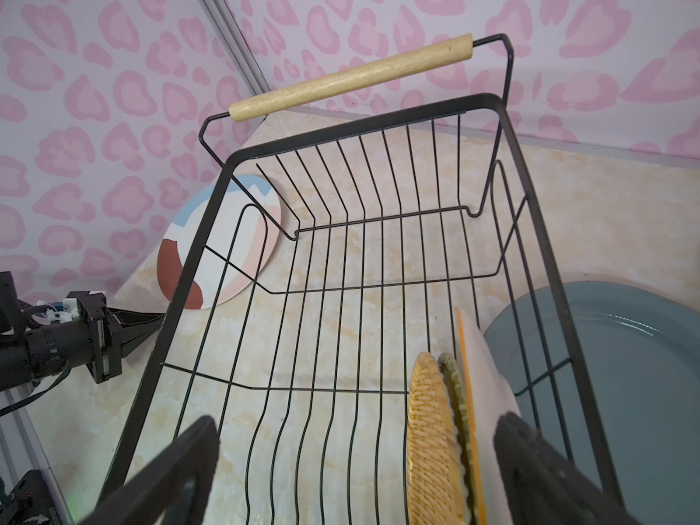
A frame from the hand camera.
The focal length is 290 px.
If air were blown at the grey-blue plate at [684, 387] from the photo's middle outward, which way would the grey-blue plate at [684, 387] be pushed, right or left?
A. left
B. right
B

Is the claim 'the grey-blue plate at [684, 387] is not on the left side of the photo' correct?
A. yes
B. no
A

